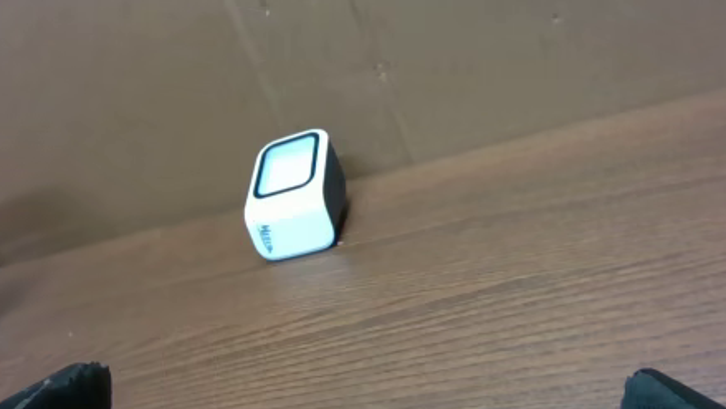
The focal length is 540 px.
Measured in 3D, the distance from pixel x=649, y=113 to pixel x=298, y=143 is 14.3 inches.
Pixel x=20, y=22 sits 26.9 inches from the camera.
Pixel x=430, y=115 is at a depth of 24.3 inches.
The depth of pixel x=199, y=134 is 27.8 inches.
The actual distance between pixel x=566, y=348 and pixel x=184, y=194 is close to 23.2 inches.
The camera sees pixel x=298, y=143 at a depth of 23.0 inches.
The distance from pixel x=20, y=22 to pixel x=199, y=134 is 10.5 inches.
